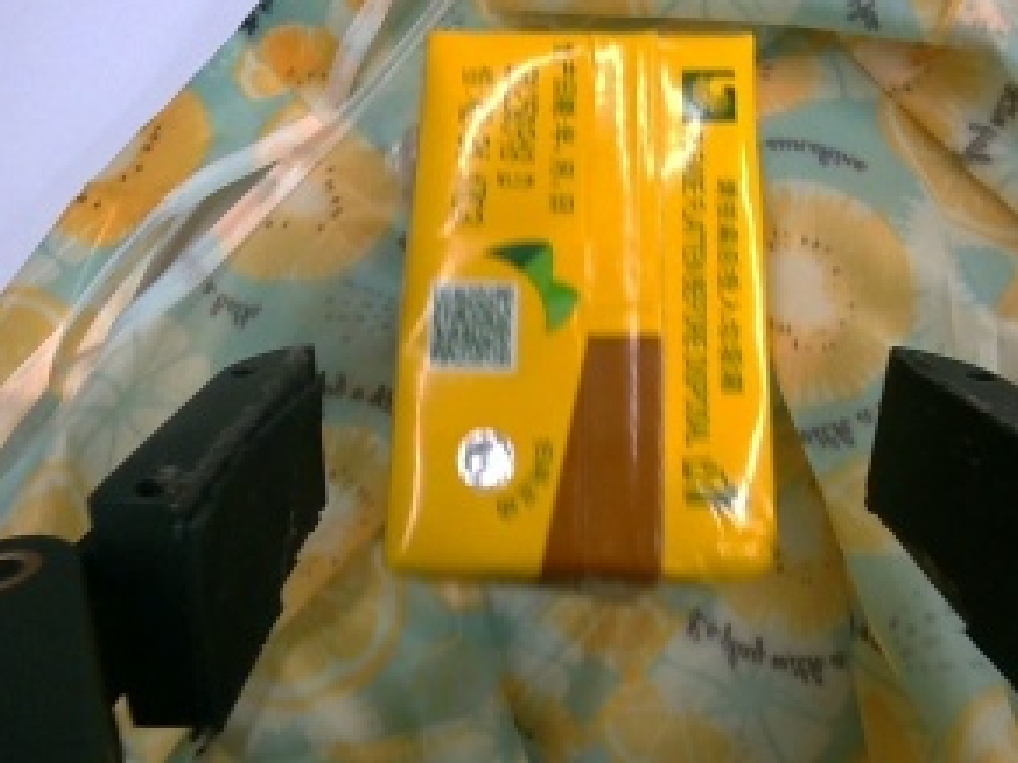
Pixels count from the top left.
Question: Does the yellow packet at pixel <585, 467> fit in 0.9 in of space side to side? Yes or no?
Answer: no

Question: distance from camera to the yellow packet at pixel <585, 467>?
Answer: 8 cm

